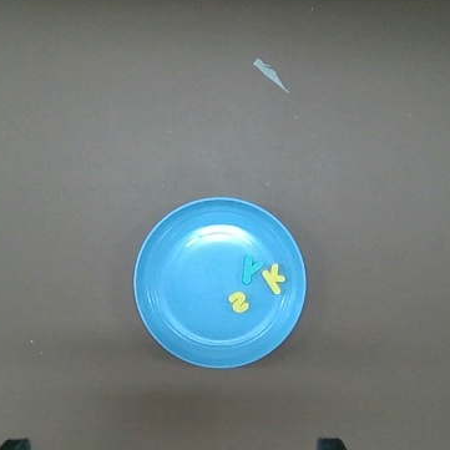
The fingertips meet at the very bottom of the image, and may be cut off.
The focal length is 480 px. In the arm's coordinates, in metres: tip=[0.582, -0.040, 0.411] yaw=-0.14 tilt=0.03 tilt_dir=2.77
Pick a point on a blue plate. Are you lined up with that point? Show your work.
Blue plate: at (220, 282)
Where the gripper would land: (208, 290)
Error right in the picture ≈ 0.014 m
Error up in the picture ≈ 0.009 m
Picture right, in the arm's axes = (cos(yaw), sin(yaw)) = (cos(-0.14), sin(-0.14)) = (0.990, -0.140)
Picture up, in the arm's axes = (-sin(yaw), cos(yaw)) = (0.140, 0.990)
Move = error right × picture right + error up × picture up = 0.014 × (0.990, -0.140) + 0.009 × (0.140, 0.990) = (0.015, 0.007) m
Target = tip + move = (0.582, -0.040) + (0.015, 0.007) = (0.597, -0.033) m
Distance to move = √(0.015² + 0.007²) = 0.017 m
Lined up (within 0.02 m)? 0.017 < 0.02, so yes
